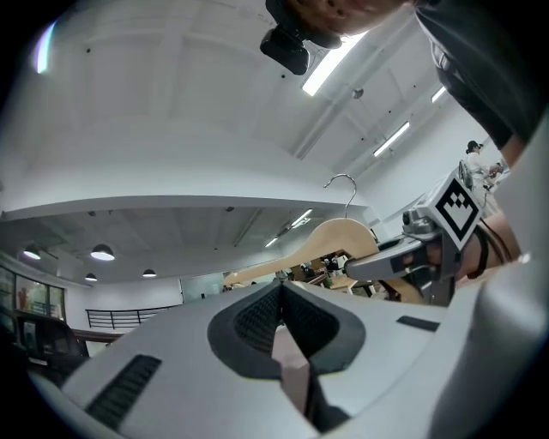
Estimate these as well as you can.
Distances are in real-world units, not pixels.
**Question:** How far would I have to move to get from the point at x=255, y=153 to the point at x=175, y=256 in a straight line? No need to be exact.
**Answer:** 5.4 m

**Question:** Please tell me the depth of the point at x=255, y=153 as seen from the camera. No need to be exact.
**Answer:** 2.1 m

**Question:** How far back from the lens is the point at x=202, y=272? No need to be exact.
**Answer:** 4.9 m

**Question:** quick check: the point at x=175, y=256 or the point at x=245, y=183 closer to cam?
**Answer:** the point at x=245, y=183

